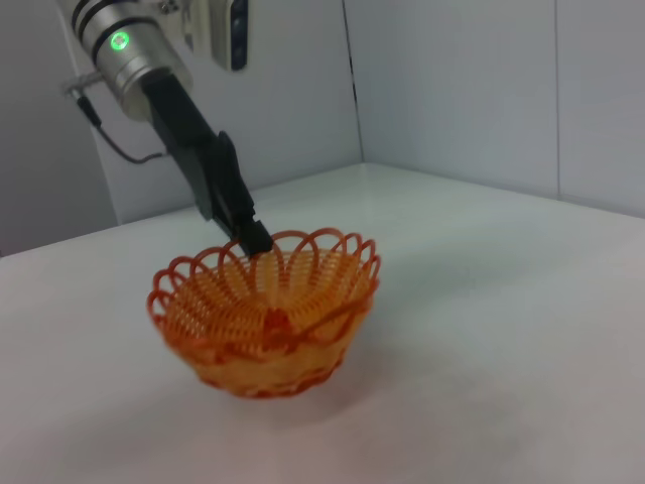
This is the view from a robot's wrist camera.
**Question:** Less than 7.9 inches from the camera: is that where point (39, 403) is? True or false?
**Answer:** False.

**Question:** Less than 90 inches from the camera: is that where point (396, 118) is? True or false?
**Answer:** True.

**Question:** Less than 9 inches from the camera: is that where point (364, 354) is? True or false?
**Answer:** False.

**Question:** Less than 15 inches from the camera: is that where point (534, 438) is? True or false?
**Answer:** True.

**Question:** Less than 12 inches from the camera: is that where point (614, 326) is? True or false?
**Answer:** False.

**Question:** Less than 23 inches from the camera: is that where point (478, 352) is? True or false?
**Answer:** True.

